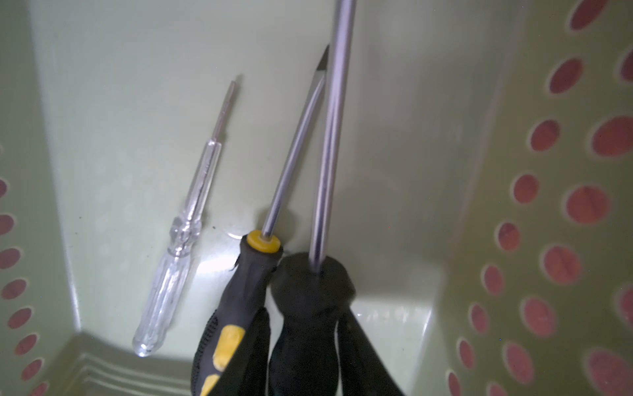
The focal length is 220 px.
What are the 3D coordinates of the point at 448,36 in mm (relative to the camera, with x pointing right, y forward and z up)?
(50, 80, 53)

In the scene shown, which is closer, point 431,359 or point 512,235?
point 512,235

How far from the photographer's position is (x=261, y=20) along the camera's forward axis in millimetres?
84

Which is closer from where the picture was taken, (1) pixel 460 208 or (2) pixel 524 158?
(2) pixel 524 158

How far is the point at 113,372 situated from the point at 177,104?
0.154 m

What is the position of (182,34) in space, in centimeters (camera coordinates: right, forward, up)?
(-5.0, 8.8, 6.0)

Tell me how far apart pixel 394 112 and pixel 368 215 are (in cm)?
4.1

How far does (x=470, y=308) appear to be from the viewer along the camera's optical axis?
8.4 cm

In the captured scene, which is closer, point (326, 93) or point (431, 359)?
point (326, 93)

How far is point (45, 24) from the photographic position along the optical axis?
0.300 feet

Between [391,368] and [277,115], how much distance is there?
0.419ft

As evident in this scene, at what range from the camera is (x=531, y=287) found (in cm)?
6.3

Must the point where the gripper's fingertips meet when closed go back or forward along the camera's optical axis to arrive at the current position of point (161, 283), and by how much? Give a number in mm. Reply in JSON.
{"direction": "forward", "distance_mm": 20}

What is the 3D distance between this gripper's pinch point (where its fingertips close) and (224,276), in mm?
48

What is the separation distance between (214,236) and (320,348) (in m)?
0.066

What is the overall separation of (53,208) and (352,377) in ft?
0.507

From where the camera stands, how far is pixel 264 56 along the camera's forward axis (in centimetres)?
8.7

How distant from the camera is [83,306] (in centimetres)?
12.5

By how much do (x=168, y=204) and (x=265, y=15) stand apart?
8.6cm

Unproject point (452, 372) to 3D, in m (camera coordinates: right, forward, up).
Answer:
(0.057, 0.089, -0.066)

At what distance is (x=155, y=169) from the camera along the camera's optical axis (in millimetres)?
101

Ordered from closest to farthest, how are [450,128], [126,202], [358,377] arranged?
[358,377]
[450,128]
[126,202]

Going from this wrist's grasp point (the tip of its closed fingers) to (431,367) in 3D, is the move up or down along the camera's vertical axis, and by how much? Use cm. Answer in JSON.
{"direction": "down", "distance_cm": 2.2}

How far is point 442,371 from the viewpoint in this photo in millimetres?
95

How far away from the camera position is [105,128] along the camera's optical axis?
99mm

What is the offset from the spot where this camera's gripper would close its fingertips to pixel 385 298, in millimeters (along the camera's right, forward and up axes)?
(36, 10, 5)

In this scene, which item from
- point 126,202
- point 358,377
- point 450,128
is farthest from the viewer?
point 126,202
